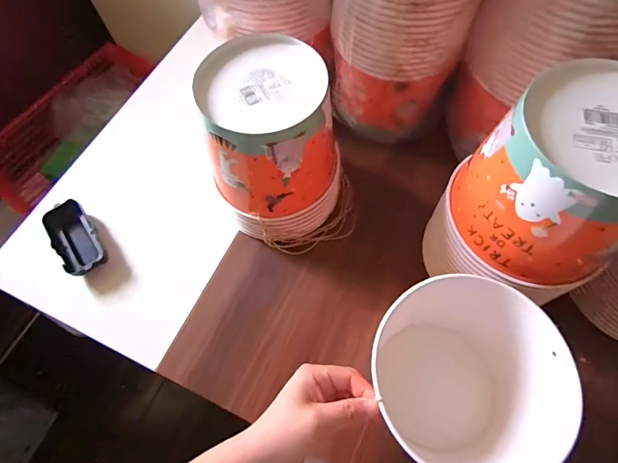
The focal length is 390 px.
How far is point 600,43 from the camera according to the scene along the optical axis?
350 millimetres

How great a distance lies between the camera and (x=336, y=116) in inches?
23.60

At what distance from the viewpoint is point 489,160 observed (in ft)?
1.083

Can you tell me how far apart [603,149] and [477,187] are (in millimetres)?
95

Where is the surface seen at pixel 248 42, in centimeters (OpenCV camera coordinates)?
(-6.4, -19.9, 40.6)

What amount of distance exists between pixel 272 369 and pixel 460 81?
427 millimetres

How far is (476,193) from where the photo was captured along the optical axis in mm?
353

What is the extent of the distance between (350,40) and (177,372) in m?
0.427

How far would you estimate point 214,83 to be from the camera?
0.388 m

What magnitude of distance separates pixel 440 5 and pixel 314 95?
0.155 meters

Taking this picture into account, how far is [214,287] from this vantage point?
490 millimetres

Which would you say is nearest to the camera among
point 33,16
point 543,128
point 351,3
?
point 543,128

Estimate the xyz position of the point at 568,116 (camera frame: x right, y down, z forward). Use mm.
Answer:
(200, -88, 297)

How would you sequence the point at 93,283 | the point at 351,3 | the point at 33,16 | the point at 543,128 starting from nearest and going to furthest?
1. the point at 543,128
2. the point at 351,3
3. the point at 93,283
4. the point at 33,16

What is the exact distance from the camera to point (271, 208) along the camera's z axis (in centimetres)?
44.0

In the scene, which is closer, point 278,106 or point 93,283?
point 278,106

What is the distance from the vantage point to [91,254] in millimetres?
515

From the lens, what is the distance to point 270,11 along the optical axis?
17.88 inches

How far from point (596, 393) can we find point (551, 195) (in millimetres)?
334

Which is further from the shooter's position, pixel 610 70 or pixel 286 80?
pixel 286 80

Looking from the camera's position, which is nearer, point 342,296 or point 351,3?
point 351,3

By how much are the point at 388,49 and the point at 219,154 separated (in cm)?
21.7

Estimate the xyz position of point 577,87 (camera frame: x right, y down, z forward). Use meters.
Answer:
(0.212, -0.114, 0.304)
